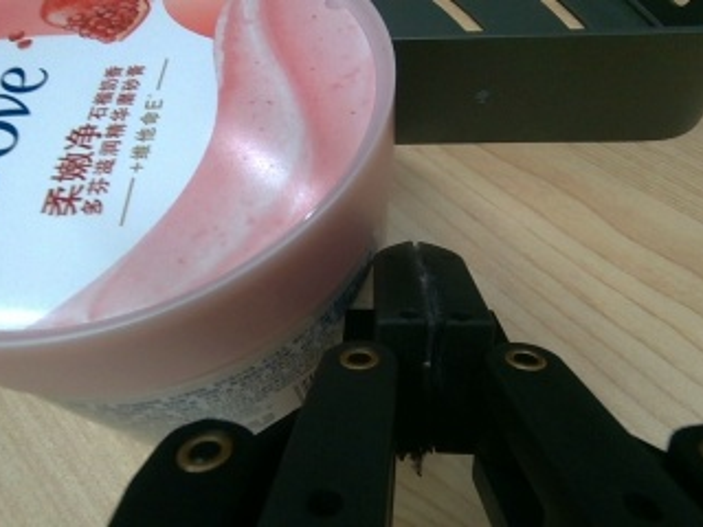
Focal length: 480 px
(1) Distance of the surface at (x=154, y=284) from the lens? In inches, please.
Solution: ~2.4in
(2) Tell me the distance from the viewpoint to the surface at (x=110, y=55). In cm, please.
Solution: ~8.3cm
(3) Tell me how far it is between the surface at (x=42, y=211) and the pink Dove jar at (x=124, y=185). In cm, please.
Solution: ~1.1cm
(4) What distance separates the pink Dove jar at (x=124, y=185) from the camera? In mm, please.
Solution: ~69mm
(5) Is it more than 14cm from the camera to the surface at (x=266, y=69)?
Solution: No
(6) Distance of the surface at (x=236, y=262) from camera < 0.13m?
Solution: Yes
